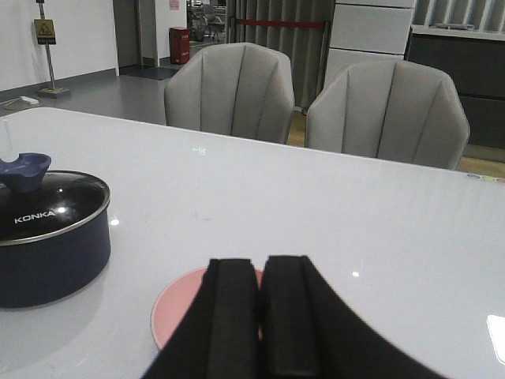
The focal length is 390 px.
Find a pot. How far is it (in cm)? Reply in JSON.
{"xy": [55, 242], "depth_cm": 39.2}
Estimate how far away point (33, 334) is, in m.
0.39
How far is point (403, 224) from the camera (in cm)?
63.6
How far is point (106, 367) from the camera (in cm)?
36.0
